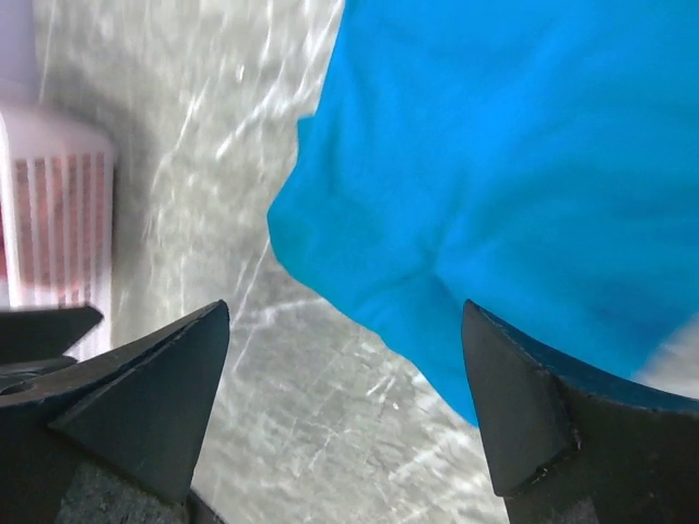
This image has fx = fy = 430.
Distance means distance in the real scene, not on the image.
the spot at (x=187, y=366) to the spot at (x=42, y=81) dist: 52 centimeters
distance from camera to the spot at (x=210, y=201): 35 centimeters
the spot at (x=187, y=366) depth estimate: 11 centimeters
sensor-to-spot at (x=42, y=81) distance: 47 centimeters
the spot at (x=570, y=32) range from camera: 18 centimeters
